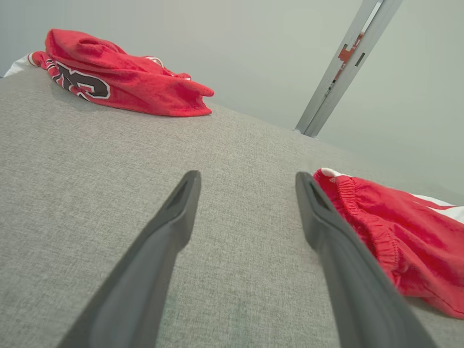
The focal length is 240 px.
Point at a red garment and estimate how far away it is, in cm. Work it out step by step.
Position in the image: (123, 81)
Edge pixels: (113, 107), (131, 55)
Span in pixels = √((131 - 113)² + (107 - 55)²) = 55 px
Physical span ≈ 6.5 cm
Depth = focal length × physical span / span in pixels = 240 × 6.5 / 55 = 28.4 cm
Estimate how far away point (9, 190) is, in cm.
17.0
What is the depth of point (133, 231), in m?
0.176
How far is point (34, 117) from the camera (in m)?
0.237
